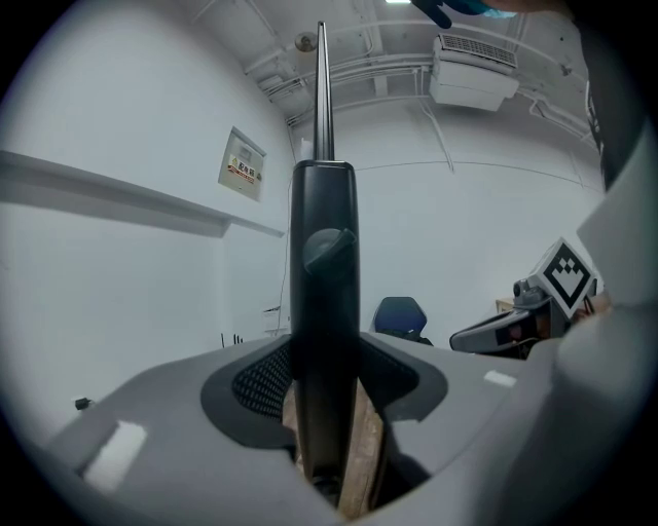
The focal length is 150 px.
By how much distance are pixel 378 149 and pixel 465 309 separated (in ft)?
6.33

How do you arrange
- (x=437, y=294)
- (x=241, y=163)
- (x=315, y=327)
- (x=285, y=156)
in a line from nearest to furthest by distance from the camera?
1. (x=315, y=327)
2. (x=241, y=163)
3. (x=437, y=294)
4. (x=285, y=156)

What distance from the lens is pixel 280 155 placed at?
1554mm

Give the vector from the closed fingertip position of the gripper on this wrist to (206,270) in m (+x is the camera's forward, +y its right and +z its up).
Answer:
(0.829, -0.877, -0.013)

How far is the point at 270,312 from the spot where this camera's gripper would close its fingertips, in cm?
152.8

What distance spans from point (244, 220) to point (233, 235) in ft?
0.49

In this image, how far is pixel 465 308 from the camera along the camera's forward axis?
1.18 m

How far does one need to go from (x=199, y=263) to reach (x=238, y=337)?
599 mm

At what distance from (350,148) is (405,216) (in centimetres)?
105.0

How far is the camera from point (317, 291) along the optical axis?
0.293 ft

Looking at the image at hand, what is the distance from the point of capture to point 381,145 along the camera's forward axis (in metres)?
1.49

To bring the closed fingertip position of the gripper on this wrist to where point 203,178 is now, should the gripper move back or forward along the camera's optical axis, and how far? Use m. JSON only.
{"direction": "forward", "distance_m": 0.648}

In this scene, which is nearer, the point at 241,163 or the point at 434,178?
the point at 241,163

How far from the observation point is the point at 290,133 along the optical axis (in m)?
1.74

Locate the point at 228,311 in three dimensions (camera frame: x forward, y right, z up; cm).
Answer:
(104.9, -76.7, -39.0)

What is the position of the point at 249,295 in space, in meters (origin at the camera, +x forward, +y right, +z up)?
(1.247, -0.684, -0.295)

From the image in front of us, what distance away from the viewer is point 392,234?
1443 millimetres

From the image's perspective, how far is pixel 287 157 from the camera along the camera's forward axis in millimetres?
1690

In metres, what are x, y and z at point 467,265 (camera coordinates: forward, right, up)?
(1.198, 1.333, -0.040)

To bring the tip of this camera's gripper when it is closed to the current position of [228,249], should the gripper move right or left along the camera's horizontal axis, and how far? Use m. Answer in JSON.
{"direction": "left", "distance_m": 0.775}

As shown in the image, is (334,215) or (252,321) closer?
(334,215)

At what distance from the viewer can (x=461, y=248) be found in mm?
1225

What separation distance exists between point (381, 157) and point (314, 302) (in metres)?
1.93

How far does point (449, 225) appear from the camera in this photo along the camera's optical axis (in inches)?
49.79

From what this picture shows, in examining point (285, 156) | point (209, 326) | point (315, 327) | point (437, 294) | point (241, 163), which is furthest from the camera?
point (285, 156)

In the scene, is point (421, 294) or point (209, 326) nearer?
point (209, 326)

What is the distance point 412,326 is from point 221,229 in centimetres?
174.0
